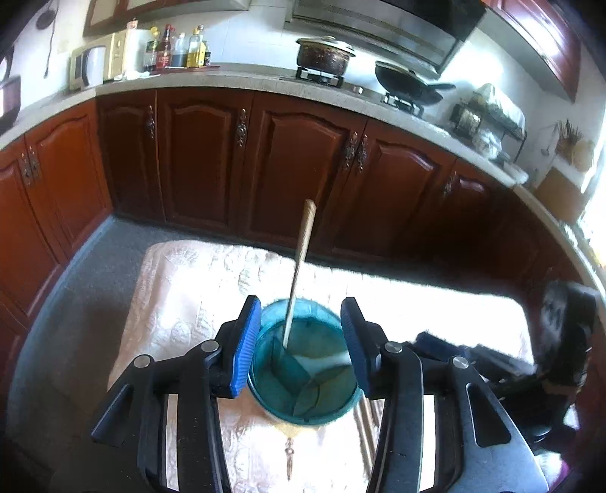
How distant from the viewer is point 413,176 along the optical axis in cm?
80.5

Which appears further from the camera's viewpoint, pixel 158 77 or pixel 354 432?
pixel 158 77

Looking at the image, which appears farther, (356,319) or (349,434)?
(349,434)

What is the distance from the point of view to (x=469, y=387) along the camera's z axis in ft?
0.18

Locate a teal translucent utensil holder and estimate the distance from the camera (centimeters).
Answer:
(303, 376), 21.2 centimeters

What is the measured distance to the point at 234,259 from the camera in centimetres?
34.8

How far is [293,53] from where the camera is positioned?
922 mm

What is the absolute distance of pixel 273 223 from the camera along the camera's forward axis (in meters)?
1.03

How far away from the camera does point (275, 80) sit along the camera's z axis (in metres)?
0.60

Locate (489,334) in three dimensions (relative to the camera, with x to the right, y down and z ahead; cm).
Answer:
(42.7, 19.4, 37.0)

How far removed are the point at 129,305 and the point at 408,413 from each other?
1.06m

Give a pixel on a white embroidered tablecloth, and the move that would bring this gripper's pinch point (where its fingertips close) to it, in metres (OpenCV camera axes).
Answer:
(197, 288), offset (-0.147, 0.024, 0.181)

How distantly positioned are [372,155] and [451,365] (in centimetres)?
82.6

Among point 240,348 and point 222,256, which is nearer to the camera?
point 240,348

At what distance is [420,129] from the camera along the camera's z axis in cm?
66.0

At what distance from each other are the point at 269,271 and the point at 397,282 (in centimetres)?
22.3

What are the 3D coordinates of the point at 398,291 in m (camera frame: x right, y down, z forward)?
(0.171, 0.074, 0.374)

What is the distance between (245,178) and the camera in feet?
2.88

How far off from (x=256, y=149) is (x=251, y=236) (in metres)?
0.43
